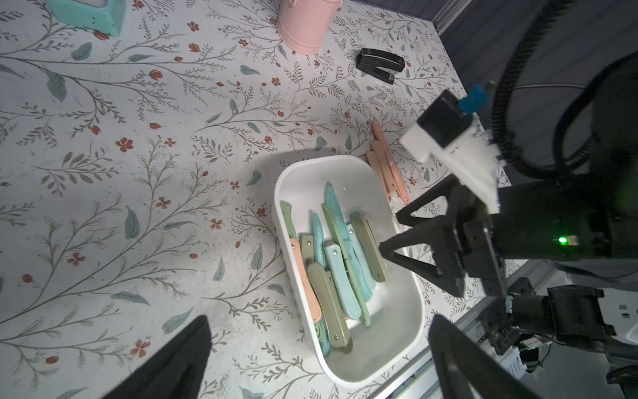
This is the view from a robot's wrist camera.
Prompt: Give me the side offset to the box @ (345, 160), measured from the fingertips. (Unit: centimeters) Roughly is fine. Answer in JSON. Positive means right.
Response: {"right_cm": 4}

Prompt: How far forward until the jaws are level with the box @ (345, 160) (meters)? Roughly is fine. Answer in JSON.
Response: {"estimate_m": 0.25}

